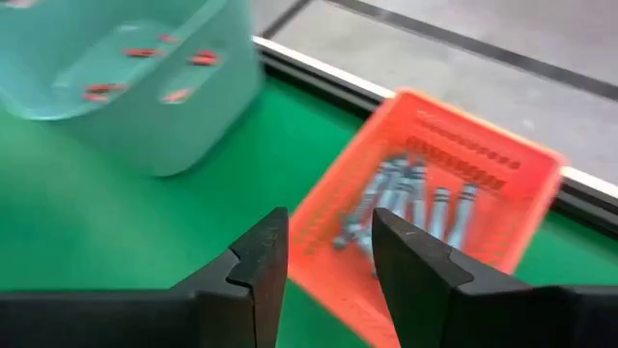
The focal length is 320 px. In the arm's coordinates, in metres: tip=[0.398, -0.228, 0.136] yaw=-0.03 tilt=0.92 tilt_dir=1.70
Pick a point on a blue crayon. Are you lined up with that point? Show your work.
Blue crayon: at (468, 193)
Spot straight below the gripper: (357, 292)
Offset right in the picture ≈ 0.087 m
Offset up in the picture ≈ 0.066 m
Picture right, in the arm's axes = (cos(yaw), sin(yaw)) = (cos(-0.03), sin(-0.03)) = (1.000, -0.030)
Picture up, in the arm's axes = (-sin(yaw), cos(yaw)) = (0.030, 1.000)
Move = offset right * picture right + offset up * picture up = 0.087 * (1.000, -0.030) + 0.066 * (0.030, 1.000) = (0.089, 0.063) m
New position = tip + move = (0.398, -0.228) + (0.089, 0.063) = (0.487, -0.165) m
Length of the move = sqrt(0.089^2 + 0.063^2) = 0.109 m
Lined up (within 0.02 m)? 0.109 >= 0.02, so no
